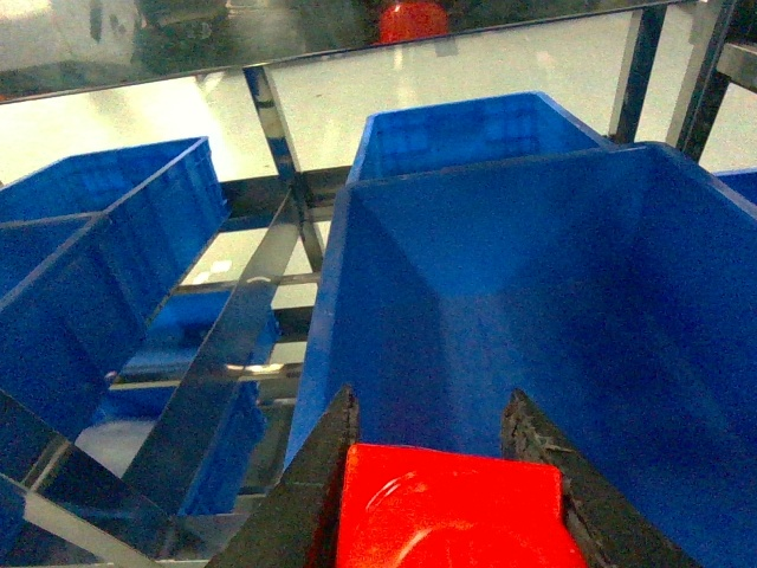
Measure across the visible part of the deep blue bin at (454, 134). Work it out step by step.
Actual size ≈ 32.8 cm
Edge pixels: (359, 147), (577, 119)
Size in the image = sqrt((577 - 359)^2 + (147 - 119)^2) = 220 px
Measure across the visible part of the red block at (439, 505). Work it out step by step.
Actual size ≈ 3.1 cm
Edge pixels: (342, 505), (561, 505)
Size in the image = 561 - 342 = 219 px
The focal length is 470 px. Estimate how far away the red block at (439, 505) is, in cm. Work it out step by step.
Distance from the camera = focal length * actual size / size in the image = 470 * 3.1 / 219 = 6.7 cm
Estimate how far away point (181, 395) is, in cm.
48.7
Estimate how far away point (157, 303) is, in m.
0.719
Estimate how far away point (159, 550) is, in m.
0.404
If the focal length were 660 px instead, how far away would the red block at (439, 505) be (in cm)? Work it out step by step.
Distance from the camera = focal length * actual size / size in the image = 660 * 3.1 / 219 = 9.3 cm
